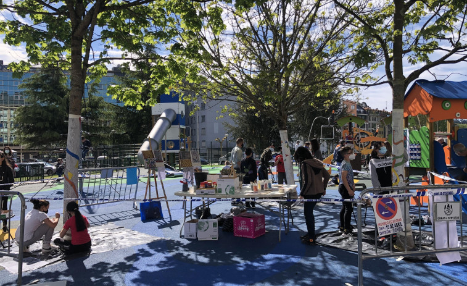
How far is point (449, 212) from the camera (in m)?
4.641
